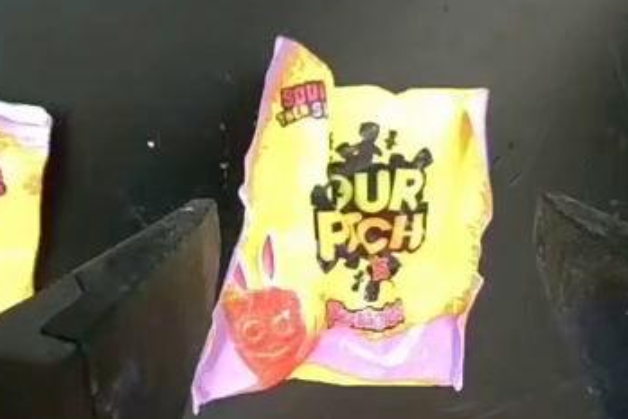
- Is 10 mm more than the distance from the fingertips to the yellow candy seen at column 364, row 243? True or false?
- False.
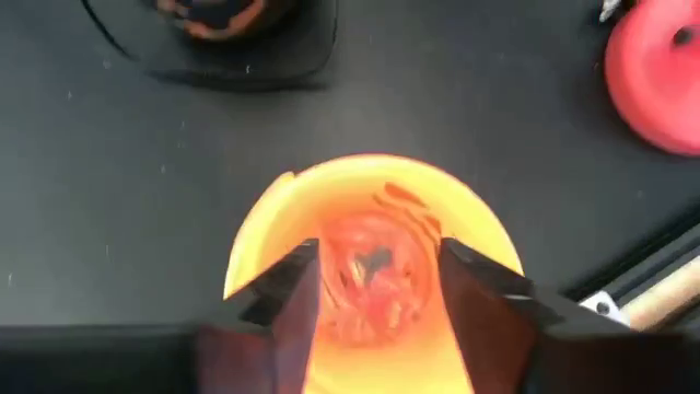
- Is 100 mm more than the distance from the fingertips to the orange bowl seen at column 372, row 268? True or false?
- False.
